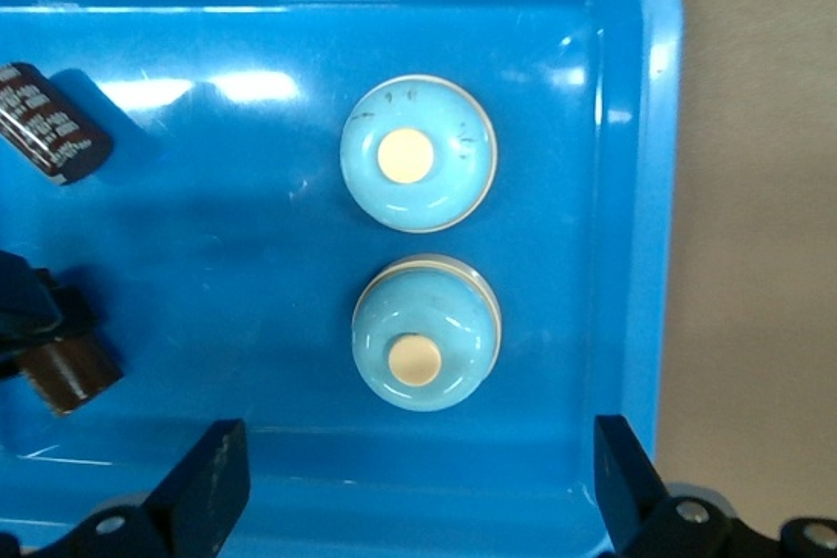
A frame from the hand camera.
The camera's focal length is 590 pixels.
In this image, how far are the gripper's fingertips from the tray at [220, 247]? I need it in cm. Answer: Approximately 14.7 cm.
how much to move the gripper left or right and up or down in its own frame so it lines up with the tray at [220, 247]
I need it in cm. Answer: Left by 9.6 cm, then up by 3.2 cm.
